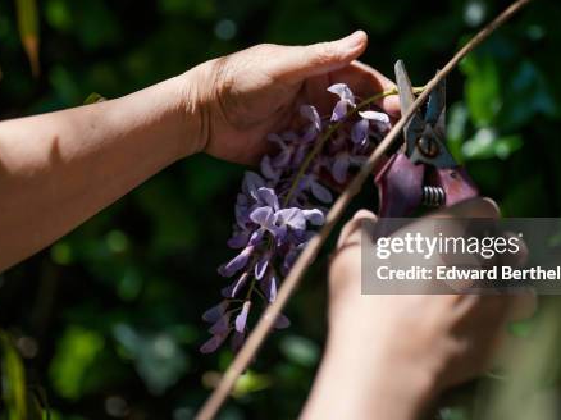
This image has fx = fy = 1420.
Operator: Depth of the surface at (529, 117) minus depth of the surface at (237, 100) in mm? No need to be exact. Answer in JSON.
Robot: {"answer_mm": 258}
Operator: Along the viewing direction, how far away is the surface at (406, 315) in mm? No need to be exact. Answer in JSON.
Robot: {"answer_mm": 881}
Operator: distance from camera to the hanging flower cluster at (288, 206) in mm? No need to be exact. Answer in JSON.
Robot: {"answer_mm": 983}
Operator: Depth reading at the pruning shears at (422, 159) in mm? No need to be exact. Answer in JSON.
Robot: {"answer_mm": 953}
